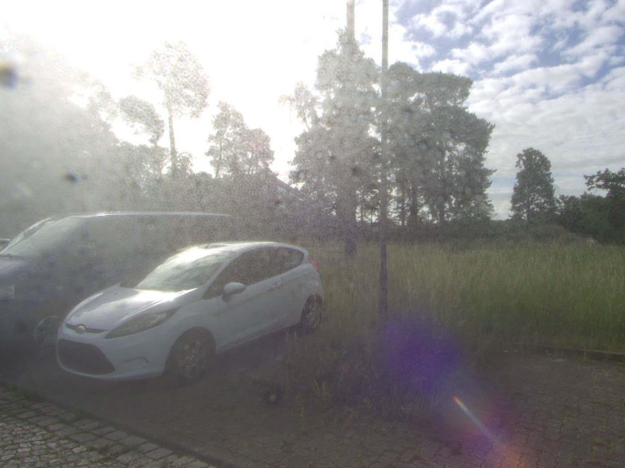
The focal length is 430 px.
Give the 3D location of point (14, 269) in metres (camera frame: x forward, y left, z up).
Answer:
(5.69, 3.75, -0.43)

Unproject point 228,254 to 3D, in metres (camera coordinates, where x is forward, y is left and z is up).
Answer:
(5.75, 1.09, -0.26)

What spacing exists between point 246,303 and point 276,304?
0.64 meters

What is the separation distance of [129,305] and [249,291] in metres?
1.43

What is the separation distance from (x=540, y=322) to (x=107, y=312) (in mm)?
5910

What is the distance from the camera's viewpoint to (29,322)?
18.8 ft

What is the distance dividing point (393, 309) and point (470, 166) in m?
44.0

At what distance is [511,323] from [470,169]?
42.3 m

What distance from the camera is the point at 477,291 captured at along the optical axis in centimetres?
660

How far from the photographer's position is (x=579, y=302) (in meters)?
6.39

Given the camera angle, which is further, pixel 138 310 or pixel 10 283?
pixel 10 283

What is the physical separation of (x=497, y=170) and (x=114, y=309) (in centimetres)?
4586

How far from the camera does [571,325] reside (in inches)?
240

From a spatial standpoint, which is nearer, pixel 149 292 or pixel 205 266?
pixel 149 292

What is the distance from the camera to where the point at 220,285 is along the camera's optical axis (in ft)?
16.9

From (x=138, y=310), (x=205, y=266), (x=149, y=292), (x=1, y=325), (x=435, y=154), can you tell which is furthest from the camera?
(x=435, y=154)

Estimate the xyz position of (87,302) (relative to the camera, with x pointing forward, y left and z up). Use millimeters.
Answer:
(5141, 2590, -761)

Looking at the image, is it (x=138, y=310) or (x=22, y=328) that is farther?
(x=22, y=328)

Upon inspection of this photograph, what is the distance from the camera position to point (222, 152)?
6731cm

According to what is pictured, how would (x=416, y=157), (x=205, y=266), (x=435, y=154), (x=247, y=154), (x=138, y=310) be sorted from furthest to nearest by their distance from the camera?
(x=247, y=154), (x=435, y=154), (x=416, y=157), (x=205, y=266), (x=138, y=310)

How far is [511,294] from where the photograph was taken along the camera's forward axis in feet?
25.0

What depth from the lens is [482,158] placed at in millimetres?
46496

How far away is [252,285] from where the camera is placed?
5.69 metres
